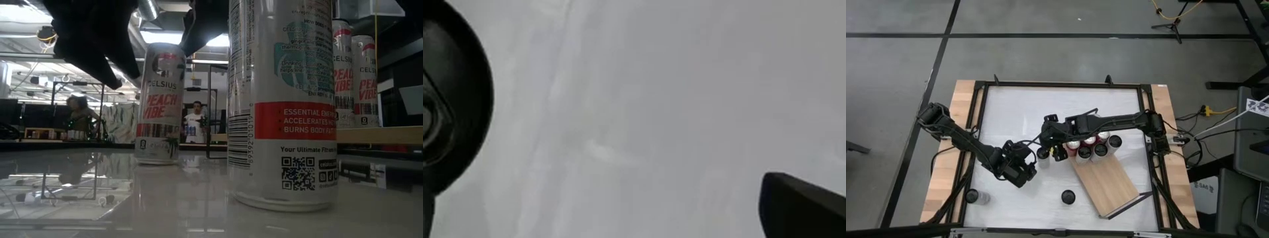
Q: Please compare the spot at pixel (465,143) and the spot at pixel (589,94) and say which is nearer to the camera.
A: The spot at pixel (465,143)
Q: What is the depth value of the spot at pixel (836,139)? A rough figure will do. Don't use digits.
A: Thirty-nine centimetres
Q: Would you say the spot at pixel (843,94) or the spot at pixel (520,6) is farther from the camera?
A: The spot at pixel (843,94)
Q: The spot at pixel (764,76) or the spot at pixel (659,216): which one is farther away from the camera?
A: The spot at pixel (764,76)
